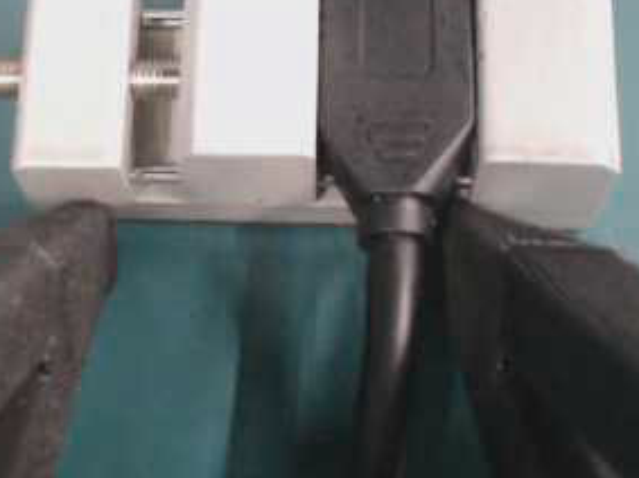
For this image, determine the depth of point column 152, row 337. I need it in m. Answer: 0.157
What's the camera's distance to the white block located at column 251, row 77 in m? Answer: 0.144
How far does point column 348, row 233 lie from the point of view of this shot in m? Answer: 0.162
